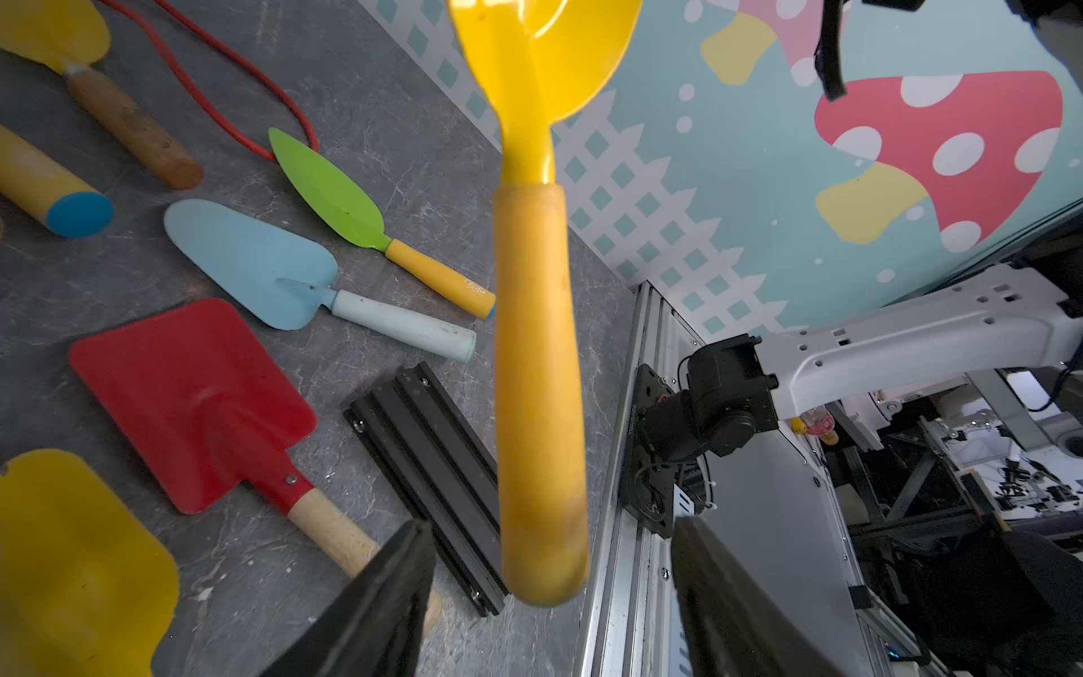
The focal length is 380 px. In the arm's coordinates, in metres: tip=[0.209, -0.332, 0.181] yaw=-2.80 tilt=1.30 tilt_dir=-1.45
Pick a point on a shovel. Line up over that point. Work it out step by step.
Shovel: pixel (208, 410)
Where the gripper would land: (547, 541)
Offset right in the picture: about -0.098 m
Offset up in the picture: about 0.077 m
Picture right, in the arm's axes = (cos(yaw), sin(yaw)) = (cos(-2.80), sin(-2.80)) = (-0.942, -0.335)
Picture up, in the arm's axes = (-sin(yaw), cos(yaw)) = (0.335, -0.942)
Move = offset right * picture right + offset up * picture up = -0.098 * (-0.942, -0.335) + 0.077 * (0.335, -0.942) = (0.118, -0.040) m
Target = tip + move = (0.209, -0.332) + (0.118, -0.040) = (0.327, -0.372) m
Distance to move = sqrt(0.118^2 + (-0.040)^2) = 0.125 m
Lined up before moving (within 0.02 m)? 0.125 >= 0.02, so no
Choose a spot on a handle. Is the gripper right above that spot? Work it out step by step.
Handle: pixel (155, 149)
Where the gripper would land: (547, 541)
Offset right in the picture: about -0.188 m
Offset up in the picture: about 0.200 m
Picture right, in the arm's axes = (cos(yaw), sin(yaw)) = (cos(-2.80), sin(-2.80)) = (-0.942, -0.335)
Picture up, in the arm's axes = (-sin(yaw), cos(yaw)) = (0.335, -0.942)
Move = offset right * picture right + offset up * picture up = -0.188 * (-0.942, -0.335) + 0.200 * (0.335, -0.942) = (0.244, -0.125) m
Target = tip + move = (0.209, -0.332) + (0.244, -0.125) = (0.453, -0.457) m
Distance to move = sqrt(0.244^2 + (-0.125)^2) = 0.274 m
Lined up (within 0.02 m)? 0.274 >= 0.02, so no
